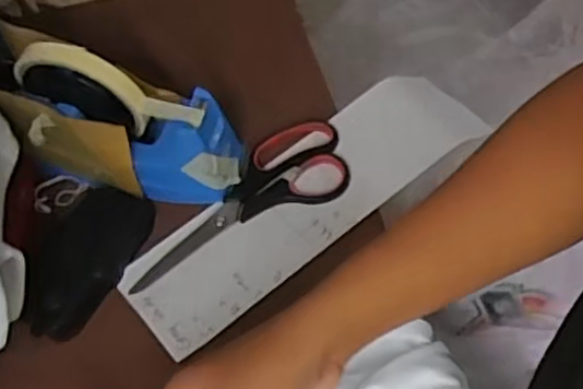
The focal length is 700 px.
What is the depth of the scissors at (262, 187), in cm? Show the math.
Edge pixels: (128, 291), (349, 184)
True span parallel to the image plane ~ 17.8 cm
Apparent span = sqrt((349 - 128)**2 + (291 - 184)**2) = 246 px
Distance = focal length * true span / apparent span = 700 * 17.8 / 246 = 50.7 cm
